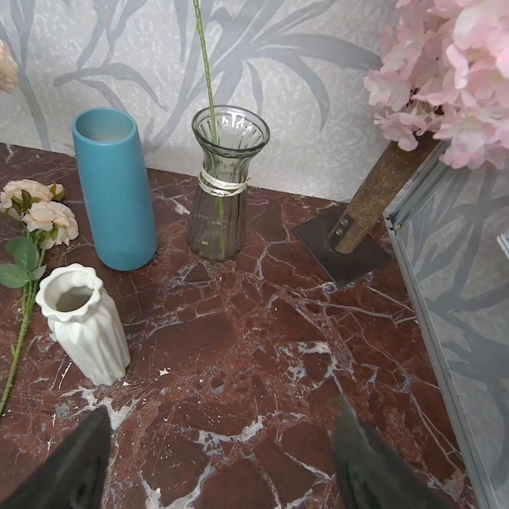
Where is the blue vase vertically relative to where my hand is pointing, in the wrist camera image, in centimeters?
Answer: That's 2.3 cm up, gripper frame.
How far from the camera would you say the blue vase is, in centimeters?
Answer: About 33.2 cm.
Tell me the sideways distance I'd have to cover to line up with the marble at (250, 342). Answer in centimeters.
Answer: Best guess: 4.3 cm to the right.
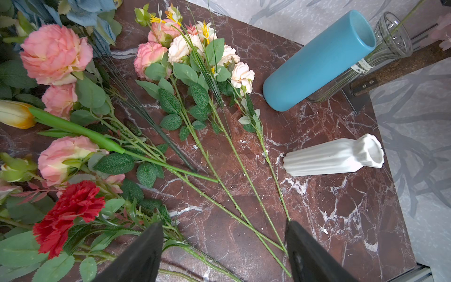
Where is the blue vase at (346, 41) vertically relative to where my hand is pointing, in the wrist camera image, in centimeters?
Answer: That's 10.6 cm up, gripper frame.
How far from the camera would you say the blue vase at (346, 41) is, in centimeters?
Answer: About 25.4 cm.
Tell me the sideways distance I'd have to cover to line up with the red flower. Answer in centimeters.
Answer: Best guess: 15.8 cm to the left.
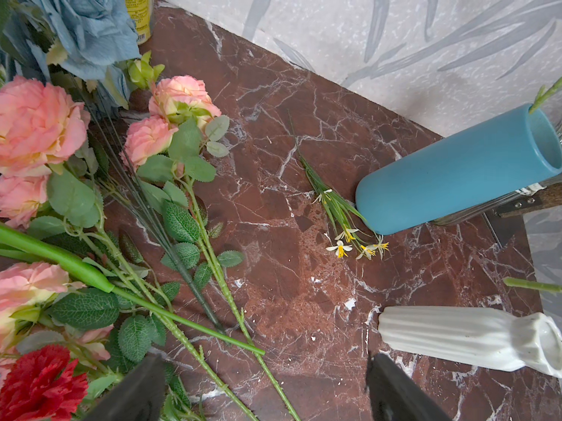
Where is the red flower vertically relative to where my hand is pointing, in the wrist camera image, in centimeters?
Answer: That's 6.9 cm down, gripper frame.
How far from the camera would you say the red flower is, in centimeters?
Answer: About 15.6 cm.
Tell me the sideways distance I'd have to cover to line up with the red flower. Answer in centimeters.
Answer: Best guess: 13.8 cm to the left.
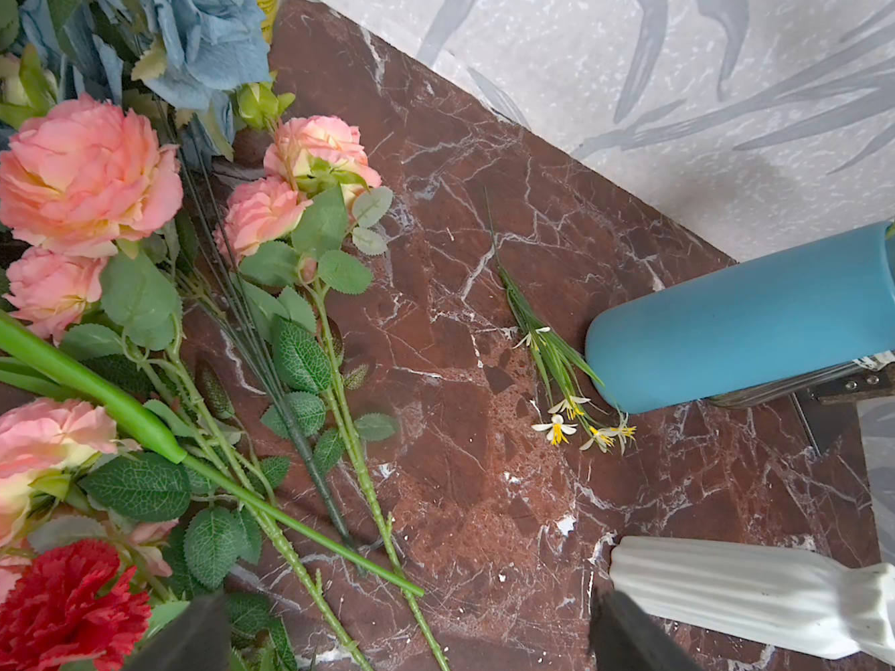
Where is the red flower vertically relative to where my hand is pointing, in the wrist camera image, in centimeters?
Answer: That's 6.4 cm down, gripper frame.
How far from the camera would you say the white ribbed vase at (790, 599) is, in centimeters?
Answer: About 27.9 cm.
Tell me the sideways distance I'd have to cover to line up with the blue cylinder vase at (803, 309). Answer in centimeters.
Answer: Best guess: 25.4 cm to the right.
